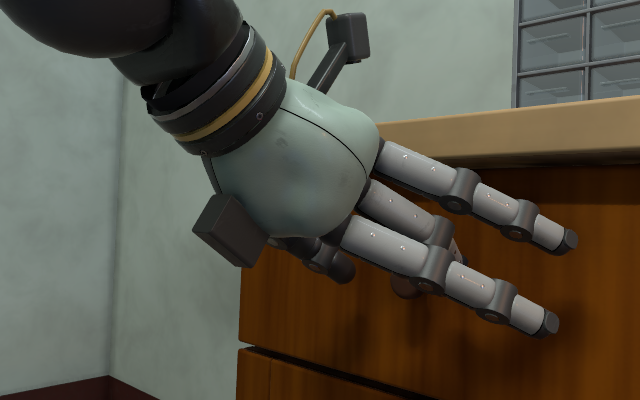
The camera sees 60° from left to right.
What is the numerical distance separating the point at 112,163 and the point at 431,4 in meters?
1.308

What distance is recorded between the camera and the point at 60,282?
1.828m

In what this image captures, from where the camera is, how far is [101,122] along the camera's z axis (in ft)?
6.316

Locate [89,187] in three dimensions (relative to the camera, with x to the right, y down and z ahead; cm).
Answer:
(-79.4, -4.3, 189.6)

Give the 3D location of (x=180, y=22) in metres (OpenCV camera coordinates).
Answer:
(-0.051, -0.065, 0.201)

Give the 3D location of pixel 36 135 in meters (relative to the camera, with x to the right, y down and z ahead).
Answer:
(-0.911, -0.207, 1.768)

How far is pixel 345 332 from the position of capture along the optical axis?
0.410m

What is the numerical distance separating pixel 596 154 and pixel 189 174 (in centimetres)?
148.4

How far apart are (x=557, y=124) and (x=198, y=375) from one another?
148.5cm

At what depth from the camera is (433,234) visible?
0.898 ft

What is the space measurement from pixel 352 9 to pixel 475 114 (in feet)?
3.293

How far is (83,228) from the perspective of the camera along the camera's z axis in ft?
6.175

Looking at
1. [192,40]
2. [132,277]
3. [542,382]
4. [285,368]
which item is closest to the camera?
[192,40]

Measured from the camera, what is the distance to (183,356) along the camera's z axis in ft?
5.398

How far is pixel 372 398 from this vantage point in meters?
0.391

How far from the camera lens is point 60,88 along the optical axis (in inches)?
71.72

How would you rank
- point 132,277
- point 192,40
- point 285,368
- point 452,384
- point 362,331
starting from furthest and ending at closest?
point 132,277
point 285,368
point 362,331
point 452,384
point 192,40

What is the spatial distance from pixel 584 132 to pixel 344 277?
6.67 inches

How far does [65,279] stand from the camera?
184.0 cm

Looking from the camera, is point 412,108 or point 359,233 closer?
point 359,233

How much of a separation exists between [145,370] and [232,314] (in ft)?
1.644

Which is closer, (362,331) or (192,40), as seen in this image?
(192,40)

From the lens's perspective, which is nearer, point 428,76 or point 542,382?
point 542,382
